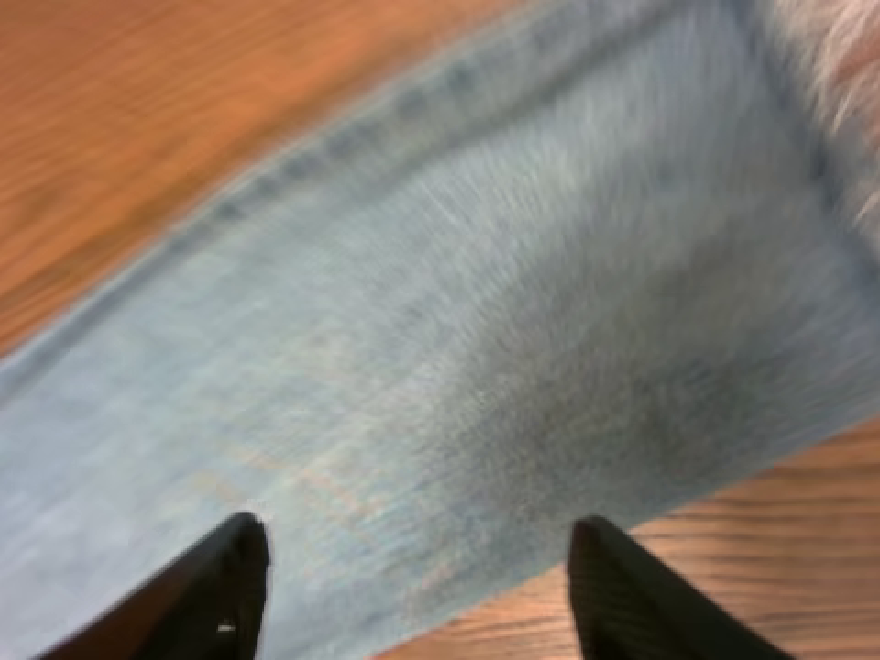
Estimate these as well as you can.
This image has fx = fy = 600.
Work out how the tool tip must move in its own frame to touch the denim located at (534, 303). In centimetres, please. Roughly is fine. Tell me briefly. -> 3cm right, 0cm up and 9cm forward in the hand's frame.
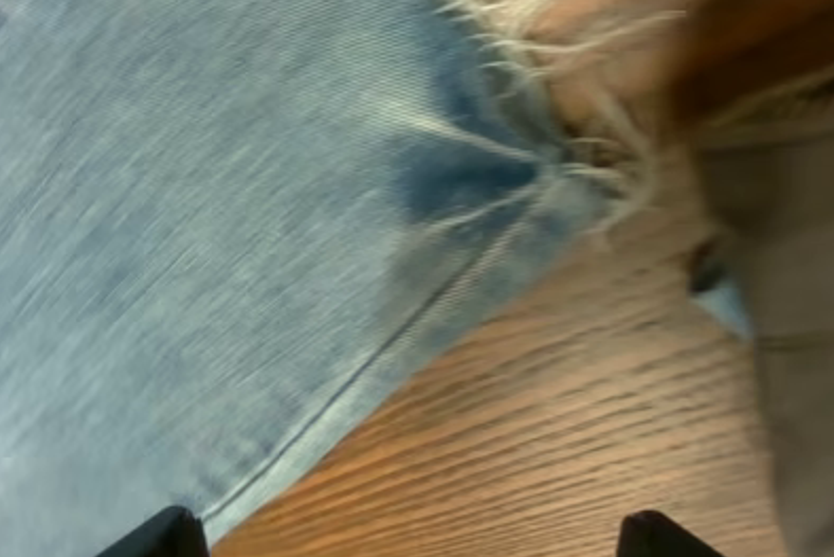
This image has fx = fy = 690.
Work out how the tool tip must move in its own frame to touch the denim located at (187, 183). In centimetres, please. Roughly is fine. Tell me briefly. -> 5cm left, 3cm up and 8cm forward in the hand's frame.
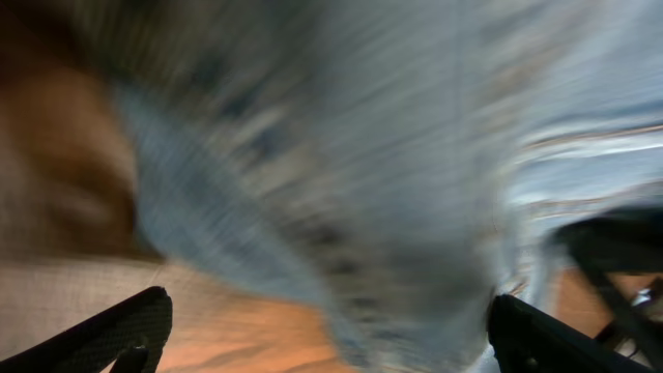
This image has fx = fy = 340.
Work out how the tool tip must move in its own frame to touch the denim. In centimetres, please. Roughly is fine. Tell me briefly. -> 2cm right, 4cm up and 3cm forward in the hand's frame.
